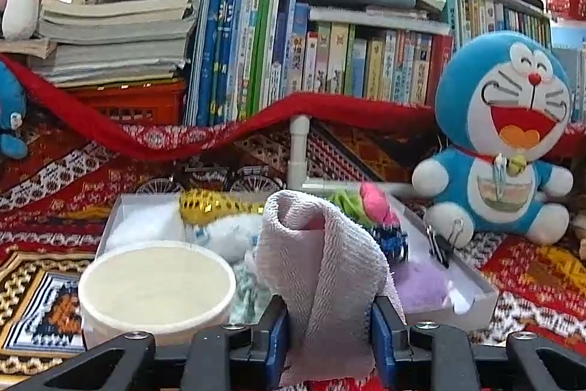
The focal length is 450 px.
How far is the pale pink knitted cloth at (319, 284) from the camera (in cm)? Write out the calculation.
Actual size ~ 3.7 cm
Edges: (274, 294), (389, 270)
Apparent size = sqrt((389 - 274)**2 + (294 - 270)**2) = 117 px
Depth = focal length * actual size / apparent size = 450 * 3.7 / 117 = 14.2 cm
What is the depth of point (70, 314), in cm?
28.6
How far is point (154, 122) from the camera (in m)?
0.504
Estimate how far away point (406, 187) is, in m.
0.602
